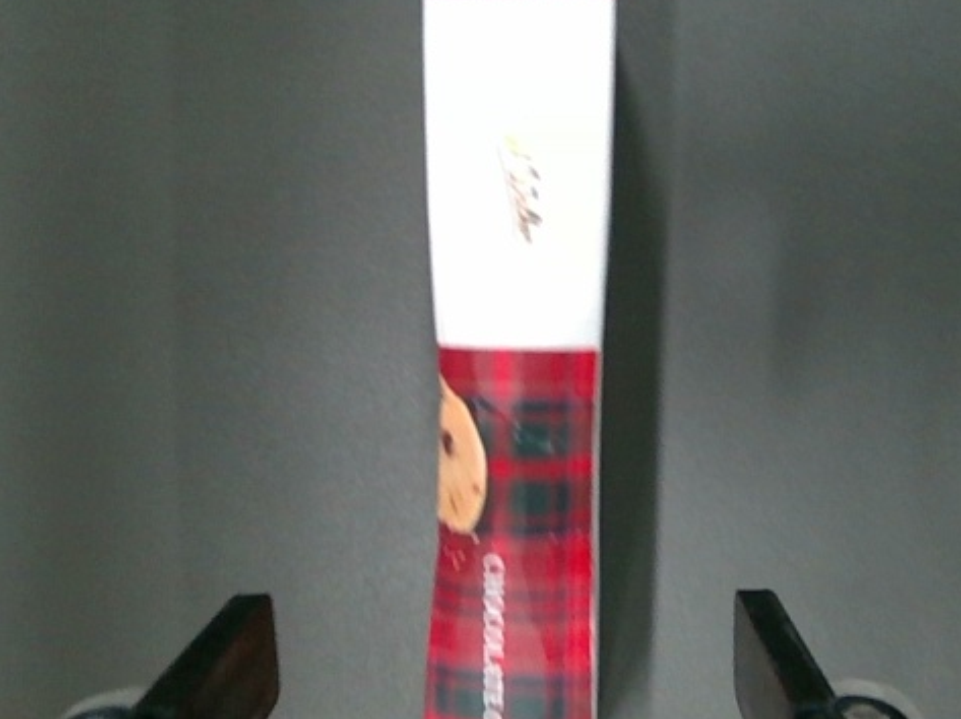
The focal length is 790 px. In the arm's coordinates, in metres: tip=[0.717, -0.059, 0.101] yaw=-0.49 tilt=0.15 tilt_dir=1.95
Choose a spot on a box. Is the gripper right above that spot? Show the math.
Box: at (517, 451)
Spot straight below the gripper: (506, 575)
Error right in the image: about 0.002 m
Error up in the image: about 0.027 m
Image right, in the arm's axes = (cos(yaw), sin(yaw)) = (cos(-0.49), sin(-0.49)) = (0.882, -0.471)
Image up, in the arm's axes = (-sin(yaw), cos(yaw)) = (0.471, 0.882)
Move = error right * image right + error up * image up = 0.002 * (0.882, -0.471) + 0.027 * (0.471, 0.882) = (0.014, 0.023) m
Goal = tip + move = (0.717, -0.059) + (0.014, 0.023) = (0.731, -0.036) m
Distance to move = sqrt(0.014^2 + 0.023^2) = 0.027 m
Lined up (within 0.02 m)? 0.027 >= 0.02, so no
